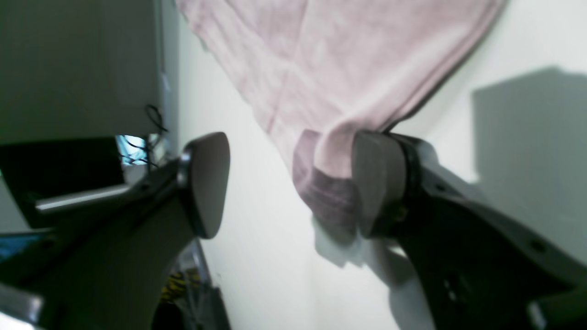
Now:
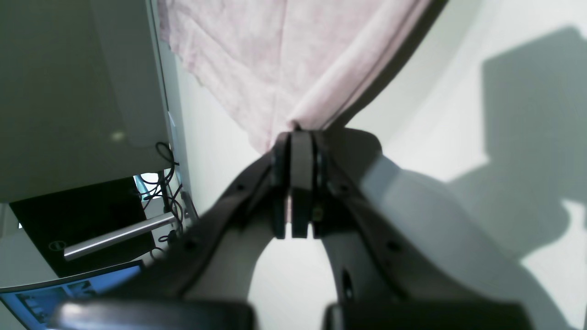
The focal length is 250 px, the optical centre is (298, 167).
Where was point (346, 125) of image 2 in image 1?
moved
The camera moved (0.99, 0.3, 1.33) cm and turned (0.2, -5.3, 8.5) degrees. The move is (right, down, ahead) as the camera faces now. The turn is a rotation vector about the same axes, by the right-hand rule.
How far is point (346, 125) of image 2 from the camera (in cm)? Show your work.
In image 1: it moved, so can't triangulate
Depth by eye ≈ 11.9 cm
